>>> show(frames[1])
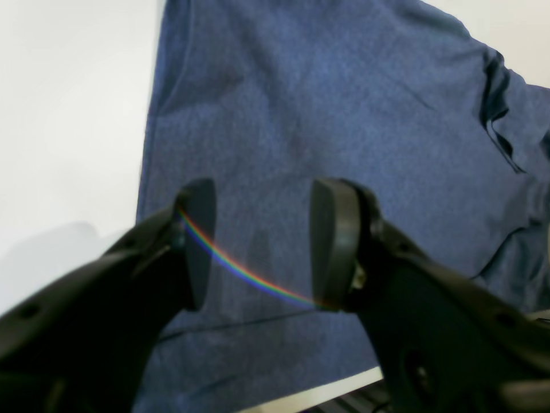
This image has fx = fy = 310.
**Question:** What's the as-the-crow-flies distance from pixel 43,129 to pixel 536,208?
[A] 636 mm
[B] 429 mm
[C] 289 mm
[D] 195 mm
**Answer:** A

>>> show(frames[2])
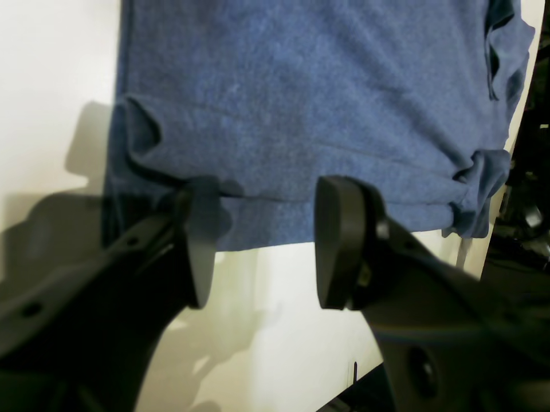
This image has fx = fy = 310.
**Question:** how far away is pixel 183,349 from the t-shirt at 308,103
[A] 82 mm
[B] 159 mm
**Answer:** B

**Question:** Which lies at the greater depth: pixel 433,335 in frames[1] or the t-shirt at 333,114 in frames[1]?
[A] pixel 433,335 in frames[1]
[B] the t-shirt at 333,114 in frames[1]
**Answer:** B

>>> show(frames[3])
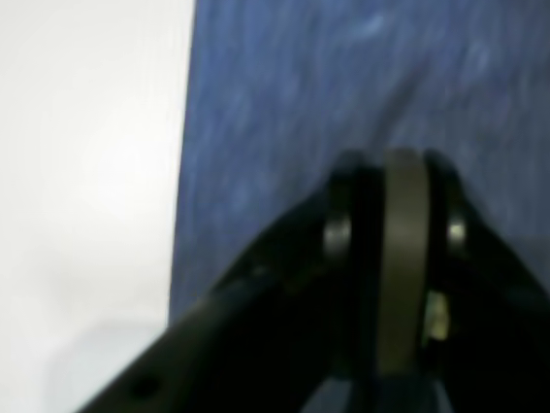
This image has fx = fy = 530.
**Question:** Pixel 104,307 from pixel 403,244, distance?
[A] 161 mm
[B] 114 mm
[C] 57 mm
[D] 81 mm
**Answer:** D

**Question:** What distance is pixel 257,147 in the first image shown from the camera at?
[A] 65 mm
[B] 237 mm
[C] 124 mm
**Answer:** B

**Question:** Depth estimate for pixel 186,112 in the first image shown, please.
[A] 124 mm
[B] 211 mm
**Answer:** B

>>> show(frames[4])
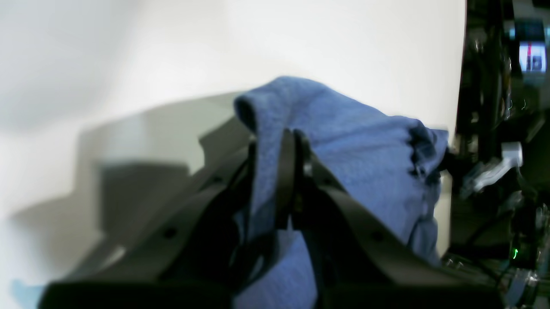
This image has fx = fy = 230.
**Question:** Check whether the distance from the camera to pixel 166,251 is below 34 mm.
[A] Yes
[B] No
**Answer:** B

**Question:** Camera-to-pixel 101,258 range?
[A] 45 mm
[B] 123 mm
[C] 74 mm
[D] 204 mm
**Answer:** B

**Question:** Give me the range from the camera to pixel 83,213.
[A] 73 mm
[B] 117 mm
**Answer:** B

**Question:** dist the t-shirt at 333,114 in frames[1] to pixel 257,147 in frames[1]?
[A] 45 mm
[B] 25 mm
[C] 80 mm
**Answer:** C

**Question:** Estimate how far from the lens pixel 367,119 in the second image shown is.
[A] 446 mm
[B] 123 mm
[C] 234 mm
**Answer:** C

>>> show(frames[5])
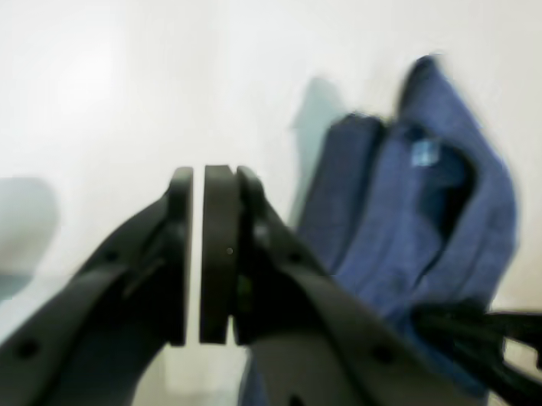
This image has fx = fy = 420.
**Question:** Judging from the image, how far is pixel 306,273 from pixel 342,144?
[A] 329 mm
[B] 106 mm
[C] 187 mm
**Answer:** C

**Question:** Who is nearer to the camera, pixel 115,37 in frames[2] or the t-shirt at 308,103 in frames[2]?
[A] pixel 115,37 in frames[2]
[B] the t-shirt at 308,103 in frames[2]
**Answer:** A

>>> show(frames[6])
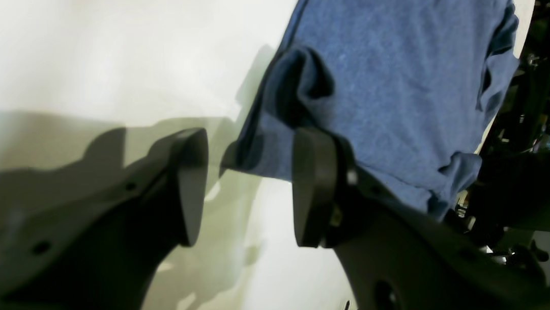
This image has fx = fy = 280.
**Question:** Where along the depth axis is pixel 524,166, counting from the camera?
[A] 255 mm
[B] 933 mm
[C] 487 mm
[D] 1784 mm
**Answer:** B

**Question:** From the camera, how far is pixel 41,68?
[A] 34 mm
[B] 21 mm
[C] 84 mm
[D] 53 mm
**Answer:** C

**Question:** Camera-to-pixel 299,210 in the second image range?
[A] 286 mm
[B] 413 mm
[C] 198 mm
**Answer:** C

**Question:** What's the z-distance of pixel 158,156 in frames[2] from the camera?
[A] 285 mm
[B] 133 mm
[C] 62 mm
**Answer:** B

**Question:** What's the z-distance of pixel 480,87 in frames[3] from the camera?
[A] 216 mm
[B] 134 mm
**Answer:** B

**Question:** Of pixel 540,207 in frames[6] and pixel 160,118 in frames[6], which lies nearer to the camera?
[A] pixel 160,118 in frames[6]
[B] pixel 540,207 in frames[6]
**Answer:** A

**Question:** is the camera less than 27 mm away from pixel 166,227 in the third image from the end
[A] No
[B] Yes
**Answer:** A

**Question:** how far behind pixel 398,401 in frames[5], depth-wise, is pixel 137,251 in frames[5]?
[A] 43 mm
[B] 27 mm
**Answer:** B

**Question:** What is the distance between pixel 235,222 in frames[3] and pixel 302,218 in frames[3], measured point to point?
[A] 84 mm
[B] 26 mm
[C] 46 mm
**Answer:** C

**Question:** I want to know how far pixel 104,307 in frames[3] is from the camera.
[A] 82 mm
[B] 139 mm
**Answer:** B

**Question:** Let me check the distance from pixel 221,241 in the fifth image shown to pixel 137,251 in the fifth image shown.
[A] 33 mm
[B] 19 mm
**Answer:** B

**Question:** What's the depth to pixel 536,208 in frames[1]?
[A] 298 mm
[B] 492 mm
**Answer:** B

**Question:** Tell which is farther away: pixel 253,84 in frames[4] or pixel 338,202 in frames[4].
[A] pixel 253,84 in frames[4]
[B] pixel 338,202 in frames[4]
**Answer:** A

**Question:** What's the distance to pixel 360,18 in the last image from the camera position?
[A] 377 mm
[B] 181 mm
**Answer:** B

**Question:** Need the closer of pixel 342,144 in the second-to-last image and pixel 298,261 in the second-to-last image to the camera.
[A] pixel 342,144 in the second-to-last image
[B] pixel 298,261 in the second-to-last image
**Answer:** B

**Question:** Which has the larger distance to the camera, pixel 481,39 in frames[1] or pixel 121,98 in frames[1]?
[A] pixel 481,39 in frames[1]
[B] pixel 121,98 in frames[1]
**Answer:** A

